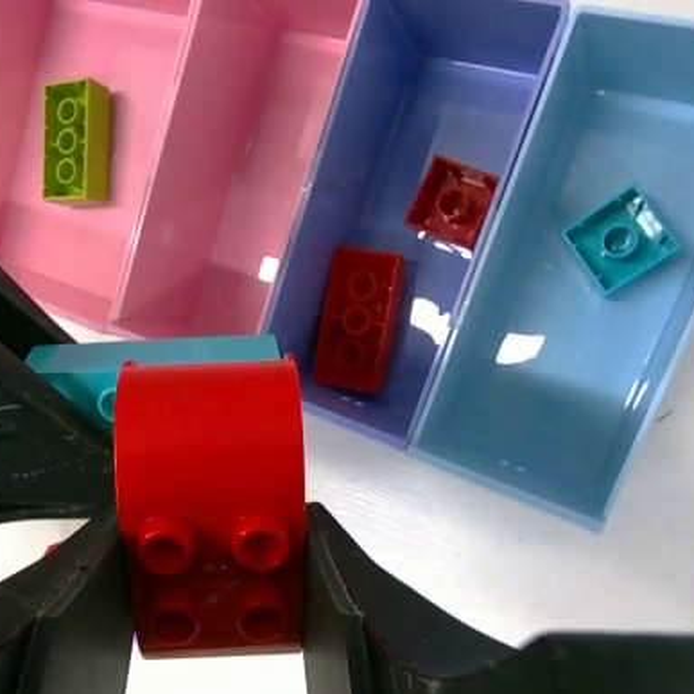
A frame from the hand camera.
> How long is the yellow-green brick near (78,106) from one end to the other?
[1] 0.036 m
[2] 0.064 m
2
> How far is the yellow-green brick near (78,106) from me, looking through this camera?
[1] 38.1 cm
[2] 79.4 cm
1
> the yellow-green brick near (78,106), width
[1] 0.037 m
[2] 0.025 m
1
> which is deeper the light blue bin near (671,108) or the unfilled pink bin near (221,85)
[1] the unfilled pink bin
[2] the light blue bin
1
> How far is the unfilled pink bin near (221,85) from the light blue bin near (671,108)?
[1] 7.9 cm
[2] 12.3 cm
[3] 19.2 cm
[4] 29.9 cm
3
